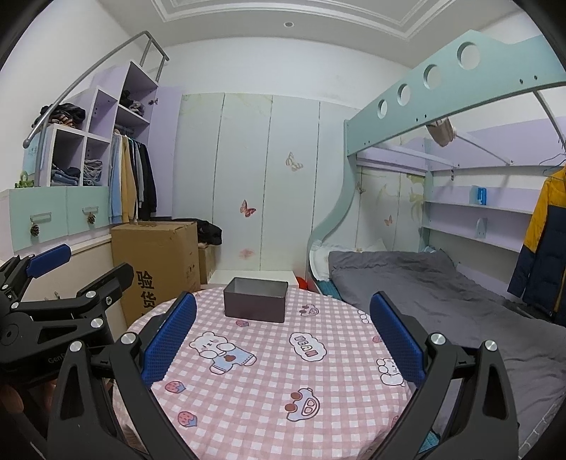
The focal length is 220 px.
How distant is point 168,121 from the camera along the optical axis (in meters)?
1.431

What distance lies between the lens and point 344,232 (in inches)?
69.10

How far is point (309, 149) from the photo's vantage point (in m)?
1.642

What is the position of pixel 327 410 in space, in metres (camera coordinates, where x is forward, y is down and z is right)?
(0.223, 0.249, 0.063)

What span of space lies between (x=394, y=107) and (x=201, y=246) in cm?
140.4

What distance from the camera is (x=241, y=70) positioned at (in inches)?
59.03

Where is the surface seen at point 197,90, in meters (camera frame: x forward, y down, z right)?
(1.487, -1.195, -0.718)

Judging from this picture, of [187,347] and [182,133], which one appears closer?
[187,347]

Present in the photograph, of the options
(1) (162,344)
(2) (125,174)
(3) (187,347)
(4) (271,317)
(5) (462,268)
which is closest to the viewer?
(1) (162,344)

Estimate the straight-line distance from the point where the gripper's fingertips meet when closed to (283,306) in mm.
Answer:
356

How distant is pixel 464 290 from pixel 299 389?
1234mm

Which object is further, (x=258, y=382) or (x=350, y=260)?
(x=350, y=260)

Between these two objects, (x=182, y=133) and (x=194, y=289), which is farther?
(x=182, y=133)

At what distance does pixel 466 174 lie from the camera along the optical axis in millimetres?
1258

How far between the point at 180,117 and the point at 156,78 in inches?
19.40

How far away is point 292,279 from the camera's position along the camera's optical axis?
1572 millimetres

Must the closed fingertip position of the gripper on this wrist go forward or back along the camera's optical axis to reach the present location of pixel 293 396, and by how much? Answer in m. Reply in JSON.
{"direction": "forward", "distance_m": 0.124}

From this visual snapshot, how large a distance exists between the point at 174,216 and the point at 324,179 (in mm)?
1242

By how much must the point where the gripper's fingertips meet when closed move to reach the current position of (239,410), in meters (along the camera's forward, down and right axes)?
(0.090, 0.208, -0.058)

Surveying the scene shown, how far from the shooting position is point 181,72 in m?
1.434

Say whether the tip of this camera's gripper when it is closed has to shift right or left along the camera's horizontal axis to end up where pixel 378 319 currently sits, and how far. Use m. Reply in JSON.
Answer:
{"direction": "right", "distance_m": 0.047}

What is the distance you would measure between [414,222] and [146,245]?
6.929 ft

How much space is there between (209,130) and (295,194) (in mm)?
864

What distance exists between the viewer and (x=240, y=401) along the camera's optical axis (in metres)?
0.237

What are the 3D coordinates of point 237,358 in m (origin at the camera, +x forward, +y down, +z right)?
(0.335, 0.226, -0.078)

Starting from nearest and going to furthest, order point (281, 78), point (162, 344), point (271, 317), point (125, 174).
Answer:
point (162, 344) < point (271, 317) < point (125, 174) < point (281, 78)

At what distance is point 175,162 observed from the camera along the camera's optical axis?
1554 millimetres
